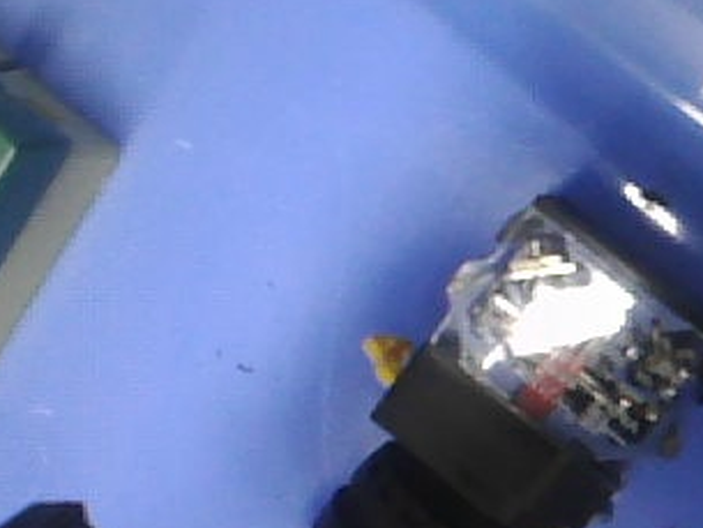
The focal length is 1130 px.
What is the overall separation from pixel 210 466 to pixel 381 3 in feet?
0.28

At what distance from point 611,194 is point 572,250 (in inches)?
1.16

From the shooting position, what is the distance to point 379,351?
0.558 ft

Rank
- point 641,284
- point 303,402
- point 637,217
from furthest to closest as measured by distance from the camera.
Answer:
point 303,402, point 637,217, point 641,284

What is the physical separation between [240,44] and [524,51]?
51 millimetres

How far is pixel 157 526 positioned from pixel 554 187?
9.3cm

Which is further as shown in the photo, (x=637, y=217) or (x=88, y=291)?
(x=88, y=291)

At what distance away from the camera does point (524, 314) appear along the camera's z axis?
0.15 meters

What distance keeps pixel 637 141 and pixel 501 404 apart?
0.139ft

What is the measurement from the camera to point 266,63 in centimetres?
18.9

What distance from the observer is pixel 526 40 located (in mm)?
159

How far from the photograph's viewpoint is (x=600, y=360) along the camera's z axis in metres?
0.14

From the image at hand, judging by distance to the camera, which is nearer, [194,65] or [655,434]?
[655,434]

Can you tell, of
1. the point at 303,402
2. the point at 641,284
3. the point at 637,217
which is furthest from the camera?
the point at 303,402

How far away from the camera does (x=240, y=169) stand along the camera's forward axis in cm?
19.2

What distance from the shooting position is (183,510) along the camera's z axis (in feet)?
0.66

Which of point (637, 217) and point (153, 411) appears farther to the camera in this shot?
point (153, 411)

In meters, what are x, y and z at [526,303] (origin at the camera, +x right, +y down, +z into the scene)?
(0.023, 0.005, 0.148)

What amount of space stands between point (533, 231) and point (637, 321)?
18 mm

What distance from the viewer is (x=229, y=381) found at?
0.643ft

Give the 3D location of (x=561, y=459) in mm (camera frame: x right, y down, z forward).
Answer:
(28, 26, 147)

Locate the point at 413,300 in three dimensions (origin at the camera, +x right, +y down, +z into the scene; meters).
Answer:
(0.010, 0.006, 0.184)

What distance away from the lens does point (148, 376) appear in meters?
0.20
